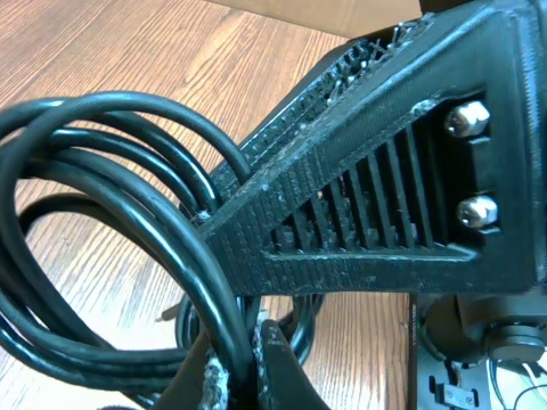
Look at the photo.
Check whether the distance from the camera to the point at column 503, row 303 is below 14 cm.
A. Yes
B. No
B

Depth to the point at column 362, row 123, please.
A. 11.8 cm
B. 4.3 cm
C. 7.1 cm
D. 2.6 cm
C

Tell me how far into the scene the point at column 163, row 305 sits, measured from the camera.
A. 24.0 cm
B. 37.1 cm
B

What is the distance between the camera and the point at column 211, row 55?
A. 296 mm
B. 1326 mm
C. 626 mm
C

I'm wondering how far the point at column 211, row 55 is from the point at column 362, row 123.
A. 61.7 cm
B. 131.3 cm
A

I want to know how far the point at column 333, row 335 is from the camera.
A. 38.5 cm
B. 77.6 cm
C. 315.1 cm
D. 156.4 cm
A

